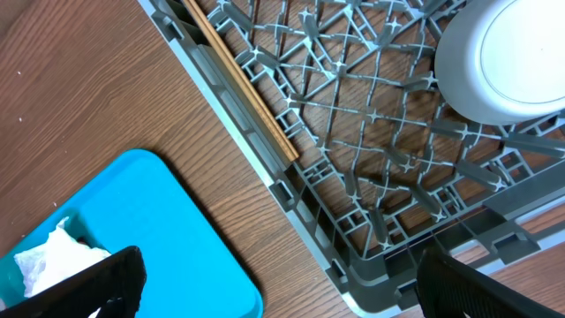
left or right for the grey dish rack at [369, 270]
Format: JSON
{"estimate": "right"}
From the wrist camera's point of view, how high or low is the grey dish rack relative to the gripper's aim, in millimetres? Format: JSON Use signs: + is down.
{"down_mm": 179}
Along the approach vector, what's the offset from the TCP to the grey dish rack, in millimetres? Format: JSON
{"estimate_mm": 170}
